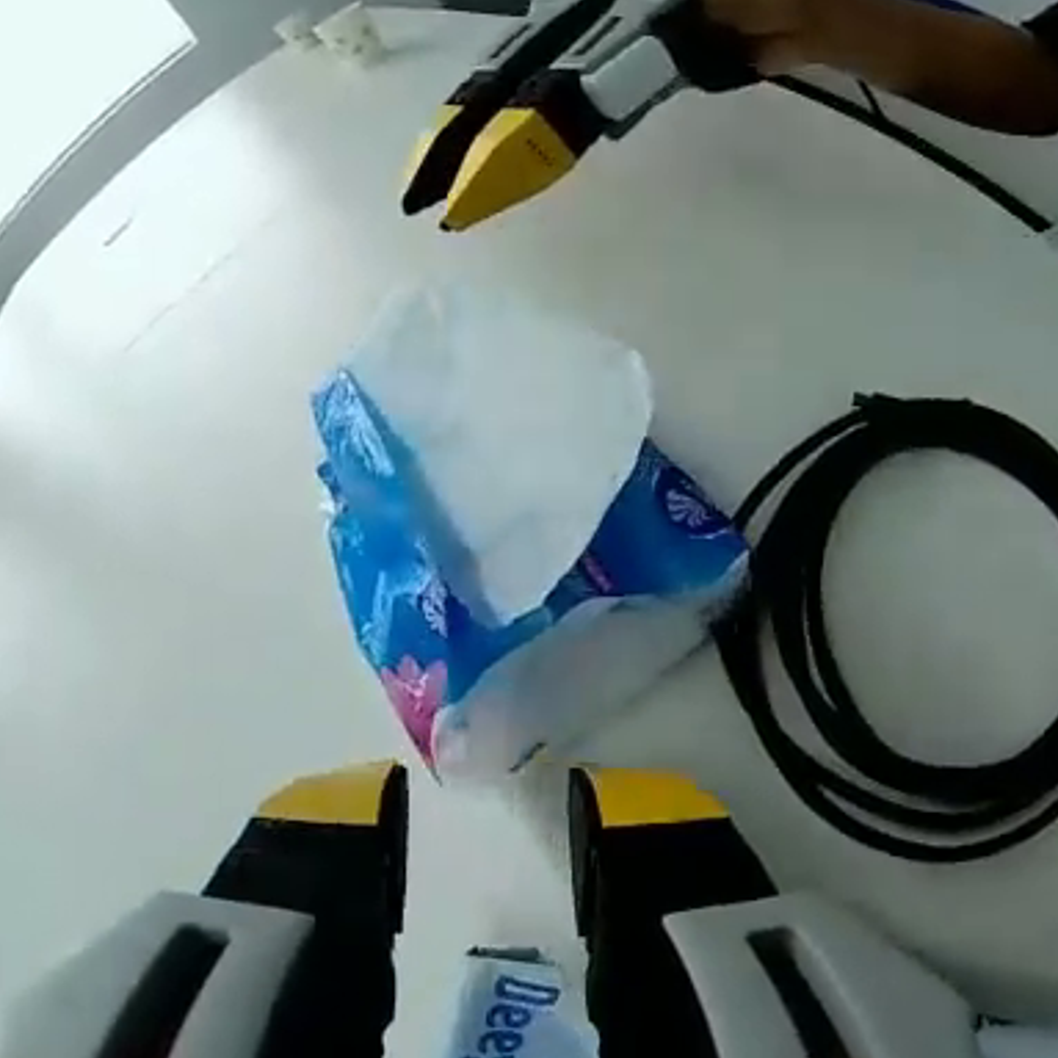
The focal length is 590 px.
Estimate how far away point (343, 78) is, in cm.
57.1
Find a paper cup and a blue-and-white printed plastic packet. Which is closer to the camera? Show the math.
Paper cup: pixel (352, 37), depth ≈ 54.1 cm
Blue-and-white printed plastic packet: pixel (534, 562), depth ≈ 11.8 cm
Comparison: 11.8 < 54.1
Answer: blue-and-white printed plastic packet
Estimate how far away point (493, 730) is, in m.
0.13
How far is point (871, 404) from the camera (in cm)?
16.0
